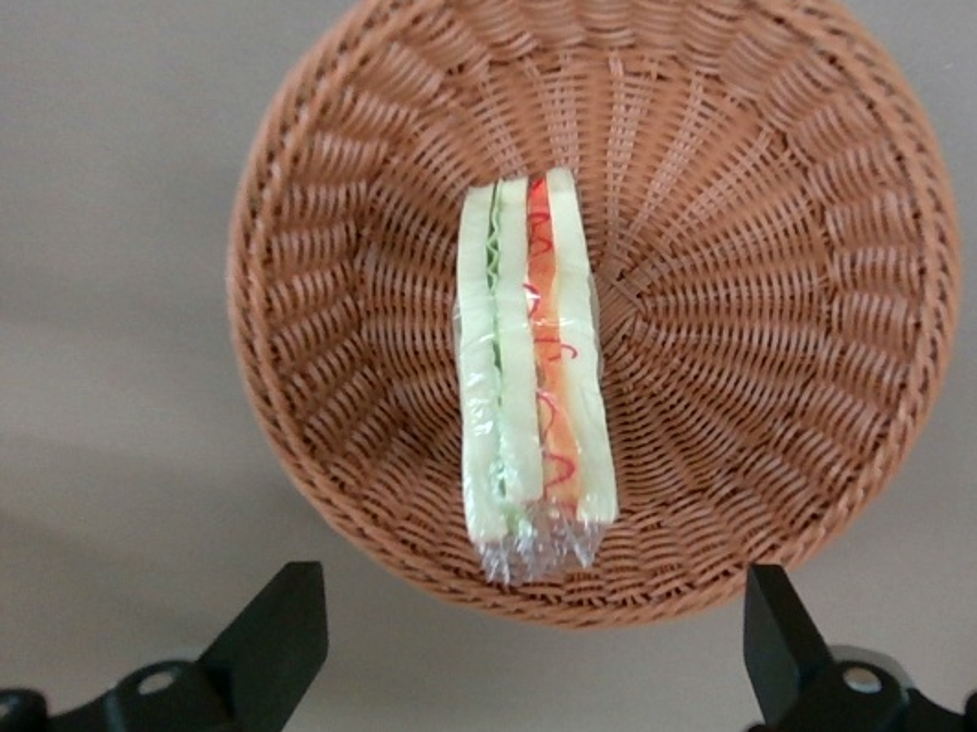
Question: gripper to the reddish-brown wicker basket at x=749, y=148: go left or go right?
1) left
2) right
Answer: 2)

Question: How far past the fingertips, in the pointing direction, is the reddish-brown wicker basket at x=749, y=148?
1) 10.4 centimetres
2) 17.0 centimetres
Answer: 2)

